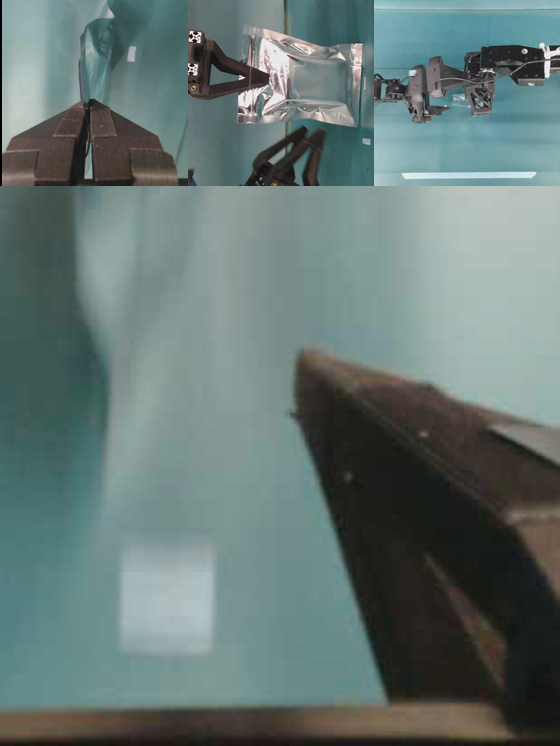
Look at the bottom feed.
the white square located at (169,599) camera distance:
9 in
